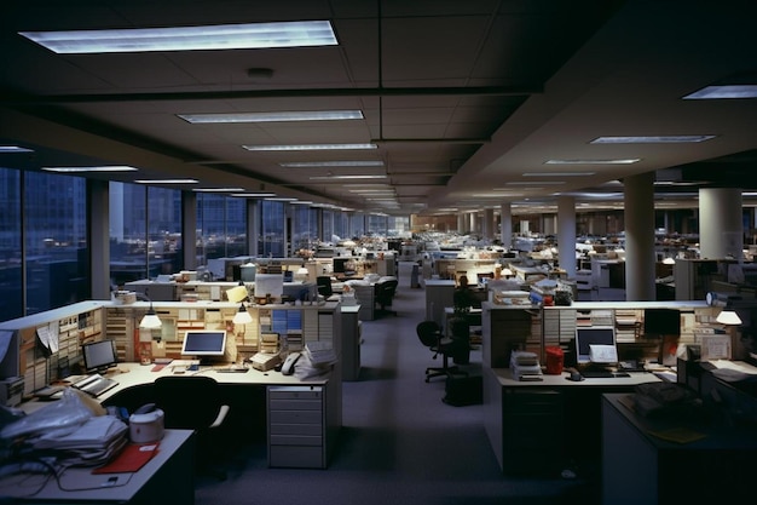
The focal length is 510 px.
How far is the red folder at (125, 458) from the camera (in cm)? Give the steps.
Endpoints: (93, 472), (159, 444)
Physical size ≈ 40.2 cm
Size in pixels = √((159 - 93)² + (472 - 444)²) = 72 px
Distance = focal length · physical size / size in pixels = 510 · 40.2 / 72 = 284.8 cm
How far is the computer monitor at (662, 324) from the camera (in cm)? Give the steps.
Endpoints: (643, 322), (681, 322)
Physical size ≈ 36.3 cm
Size in pixels = 681 - 643 = 38 px
Distance = focal length · physical size / size in pixels = 510 · 36.3 / 38 = 487.2 cm
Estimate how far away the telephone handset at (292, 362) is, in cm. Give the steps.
Endpoints: (295, 352), (284, 375)
Physical size ≈ 24.4 cm
Size in pixels = √((295 - 284)² + (375 - 352)²) = 25 px
Distance = focal length · physical size / size in pixels = 510 · 24.4 / 25 = 497.8 cm
